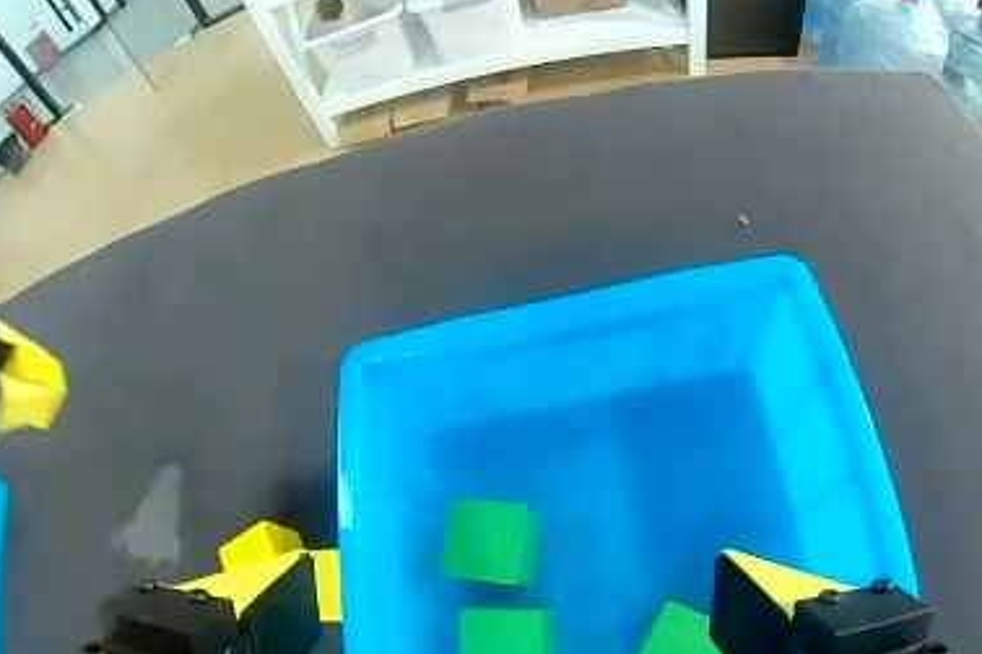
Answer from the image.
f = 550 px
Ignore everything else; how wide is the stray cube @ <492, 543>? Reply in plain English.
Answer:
I'd put it at 3.2 cm.
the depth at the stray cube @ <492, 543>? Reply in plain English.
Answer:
Somewhere near 18.9 cm.
